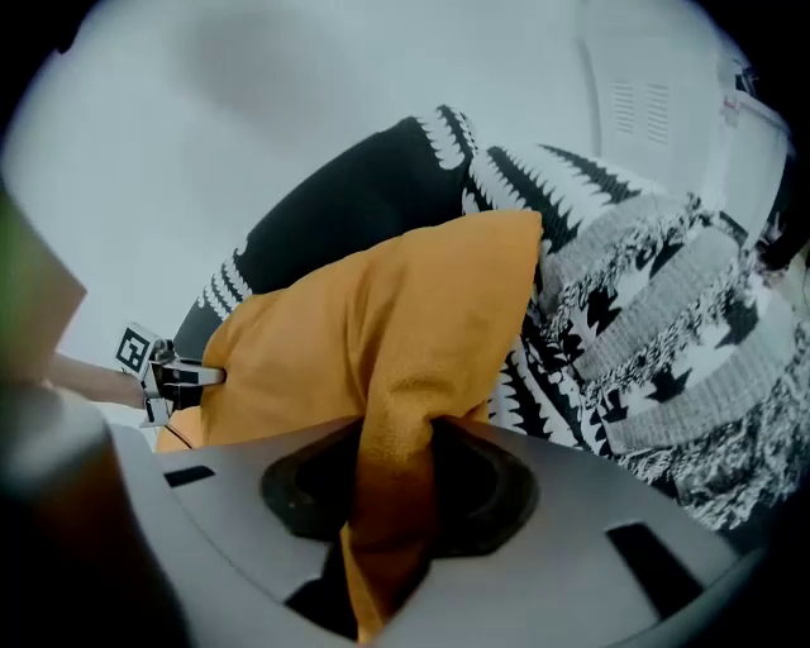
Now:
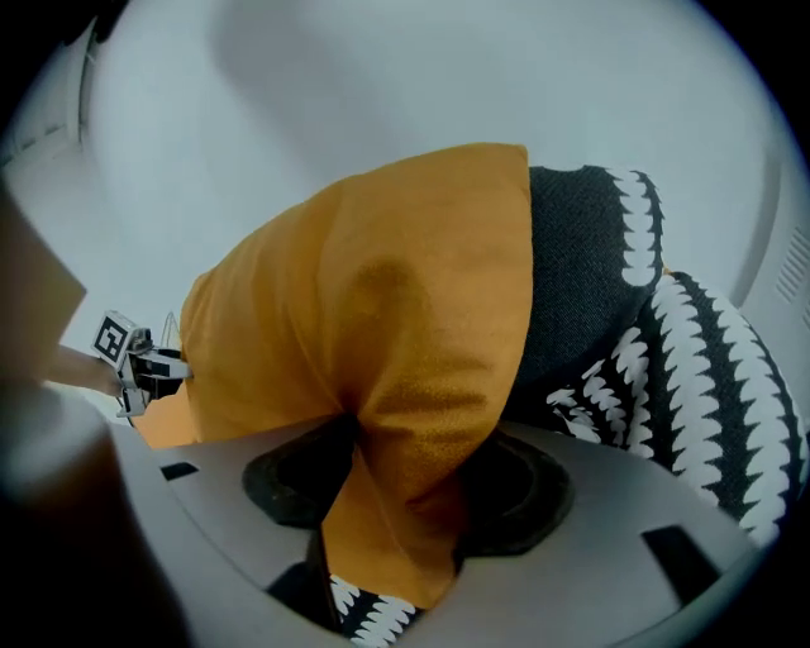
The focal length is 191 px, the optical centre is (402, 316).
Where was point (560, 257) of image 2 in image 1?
[398, 176]
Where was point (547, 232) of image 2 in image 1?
[387, 167]
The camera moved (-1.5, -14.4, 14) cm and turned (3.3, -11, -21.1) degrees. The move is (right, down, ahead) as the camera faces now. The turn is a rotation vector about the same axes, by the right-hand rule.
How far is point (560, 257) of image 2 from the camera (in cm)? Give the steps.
In image 1: (398, 176)
Lens distortion: too large to triangulate
Depth ≈ 14.5 cm
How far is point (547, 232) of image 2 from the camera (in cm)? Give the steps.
In image 1: (387, 167)
Lens distortion: too large to triangulate
Depth ≈ 14.3 cm
